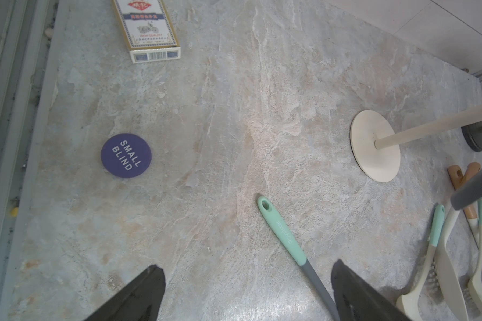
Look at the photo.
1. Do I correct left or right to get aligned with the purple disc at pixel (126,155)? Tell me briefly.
Going by the photo, left.
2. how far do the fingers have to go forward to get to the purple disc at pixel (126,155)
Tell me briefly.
Around 12.1 centimetres to go.
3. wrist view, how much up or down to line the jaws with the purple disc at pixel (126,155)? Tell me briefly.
Roughly 1.1 centimetres up.
